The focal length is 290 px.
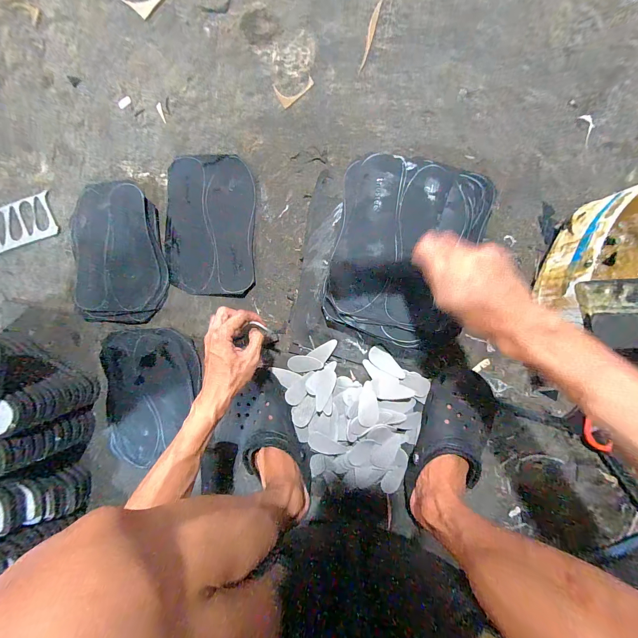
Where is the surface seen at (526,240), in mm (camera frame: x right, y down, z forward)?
(350, -132, 491)

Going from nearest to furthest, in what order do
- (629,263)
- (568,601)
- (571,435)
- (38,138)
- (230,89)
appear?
1. (568,601)
2. (629,263)
3. (571,435)
4. (230,89)
5. (38,138)

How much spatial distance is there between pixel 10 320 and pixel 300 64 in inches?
30.94

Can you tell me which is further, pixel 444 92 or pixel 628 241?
pixel 444 92

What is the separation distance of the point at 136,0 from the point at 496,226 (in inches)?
31.67

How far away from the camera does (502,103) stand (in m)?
0.486

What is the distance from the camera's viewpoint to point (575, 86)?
471 mm

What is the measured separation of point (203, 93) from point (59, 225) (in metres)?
0.399

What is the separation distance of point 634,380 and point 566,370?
0.045 m

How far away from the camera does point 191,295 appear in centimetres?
57.8

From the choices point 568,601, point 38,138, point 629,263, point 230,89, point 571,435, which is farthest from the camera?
point 38,138

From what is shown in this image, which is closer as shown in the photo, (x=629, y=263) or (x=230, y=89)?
(x=629, y=263)

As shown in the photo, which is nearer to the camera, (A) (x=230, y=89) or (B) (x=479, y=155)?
(B) (x=479, y=155)

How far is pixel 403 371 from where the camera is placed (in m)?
0.499

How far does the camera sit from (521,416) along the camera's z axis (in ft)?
1.631

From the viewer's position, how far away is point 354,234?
46.8cm

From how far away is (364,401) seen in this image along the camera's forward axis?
476 millimetres

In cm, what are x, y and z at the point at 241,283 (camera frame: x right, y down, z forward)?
(-15.1, -6.8, 56.6)

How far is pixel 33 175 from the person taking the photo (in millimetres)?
620

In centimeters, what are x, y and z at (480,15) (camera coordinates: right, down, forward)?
(26.9, -50.5, 48.6)

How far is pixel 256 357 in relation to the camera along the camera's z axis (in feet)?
1.414

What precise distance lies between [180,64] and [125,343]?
54.8 centimetres

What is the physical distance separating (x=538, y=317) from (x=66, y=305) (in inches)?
31.54
